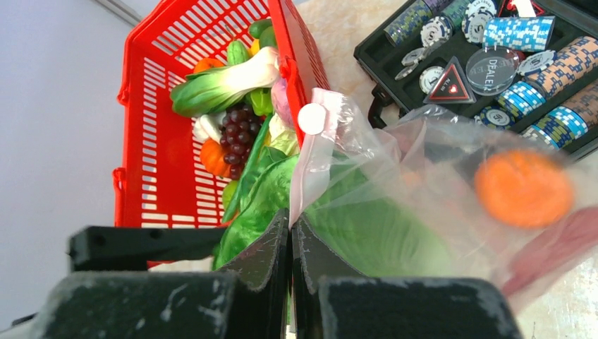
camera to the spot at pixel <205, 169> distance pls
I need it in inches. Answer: approx. 22.8 in
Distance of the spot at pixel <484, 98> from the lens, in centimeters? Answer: approx. 38.8 cm
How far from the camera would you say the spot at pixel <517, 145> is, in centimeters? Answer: approx. 35.6 cm
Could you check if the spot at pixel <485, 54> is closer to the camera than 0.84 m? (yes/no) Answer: yes
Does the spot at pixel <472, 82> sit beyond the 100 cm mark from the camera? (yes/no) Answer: no
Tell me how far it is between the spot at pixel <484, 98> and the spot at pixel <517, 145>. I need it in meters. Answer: approx. 0.074 m
